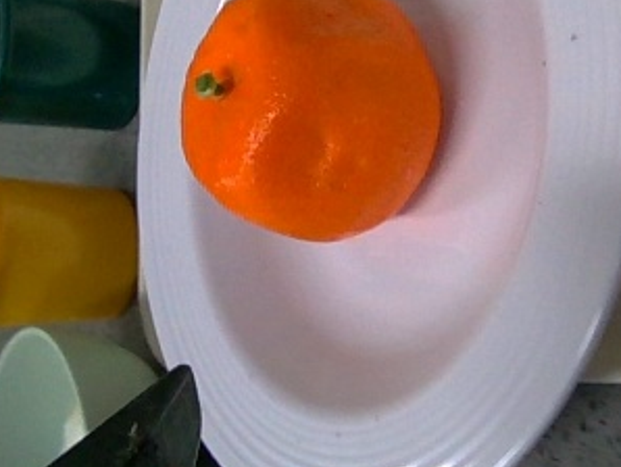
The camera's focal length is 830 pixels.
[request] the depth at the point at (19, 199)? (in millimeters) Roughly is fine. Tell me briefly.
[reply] Estimated at 394 mm.
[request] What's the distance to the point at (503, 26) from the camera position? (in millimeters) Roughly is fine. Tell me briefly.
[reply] Roughly 215 mm from the viewpoint.
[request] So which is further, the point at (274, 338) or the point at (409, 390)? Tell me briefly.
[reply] I think the point at (274, 338).
